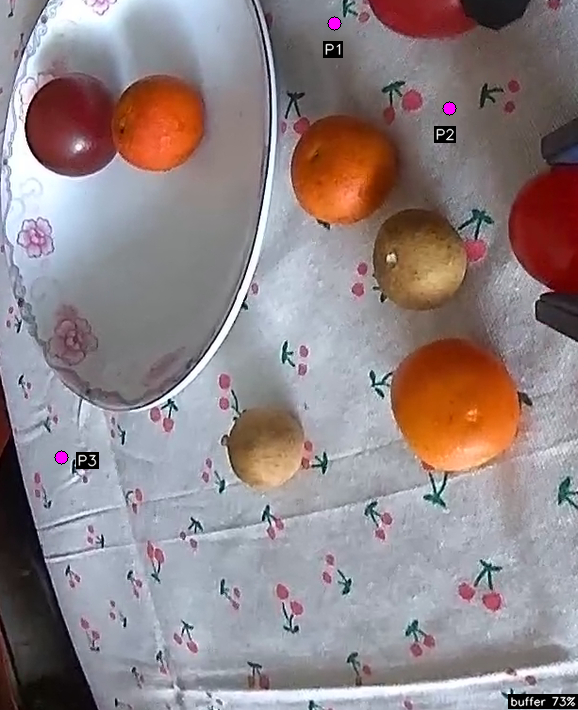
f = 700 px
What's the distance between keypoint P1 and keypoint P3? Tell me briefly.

240 millimetres

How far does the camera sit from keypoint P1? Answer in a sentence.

I'd say 204 millimetres.

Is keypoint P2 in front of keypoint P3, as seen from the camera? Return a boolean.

True

